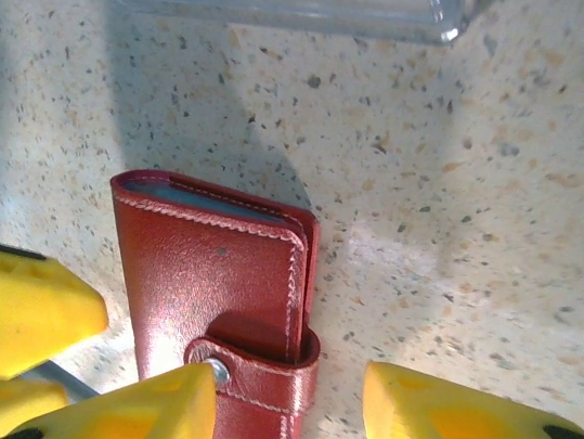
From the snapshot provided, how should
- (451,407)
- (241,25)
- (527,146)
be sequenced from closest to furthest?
(451,407) < (527,146) < (241,25)

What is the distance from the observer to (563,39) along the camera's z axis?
8.3 centimetres

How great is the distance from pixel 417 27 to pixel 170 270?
97 mm

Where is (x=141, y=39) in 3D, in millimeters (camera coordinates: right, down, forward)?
(-49, -59, 137)

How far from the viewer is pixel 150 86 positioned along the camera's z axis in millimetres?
142

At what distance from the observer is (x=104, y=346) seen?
219 millimetres

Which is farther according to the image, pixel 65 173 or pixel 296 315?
pixel 65 173

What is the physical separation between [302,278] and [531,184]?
0.059m

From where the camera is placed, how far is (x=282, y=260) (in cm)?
11.5

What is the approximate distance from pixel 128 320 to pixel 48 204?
0.223 ft

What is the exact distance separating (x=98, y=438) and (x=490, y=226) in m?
0.092

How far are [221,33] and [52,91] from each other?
9.1 cm

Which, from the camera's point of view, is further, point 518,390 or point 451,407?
point 518,390

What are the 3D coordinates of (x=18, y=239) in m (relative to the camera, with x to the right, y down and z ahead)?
(-0.150, 0.011, 0.228)

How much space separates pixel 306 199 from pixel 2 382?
0.095 m

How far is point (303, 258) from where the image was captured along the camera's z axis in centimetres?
11.3

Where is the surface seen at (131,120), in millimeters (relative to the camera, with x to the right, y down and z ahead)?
(-58, -36, 152)

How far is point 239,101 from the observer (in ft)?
0.413

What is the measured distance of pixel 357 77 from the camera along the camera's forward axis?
0.349 feet

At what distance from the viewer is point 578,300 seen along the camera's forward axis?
97 mm

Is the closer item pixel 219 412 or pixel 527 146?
pixel 527 146

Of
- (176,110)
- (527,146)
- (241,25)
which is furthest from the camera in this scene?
(176,110)

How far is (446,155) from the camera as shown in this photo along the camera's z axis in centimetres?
10.2
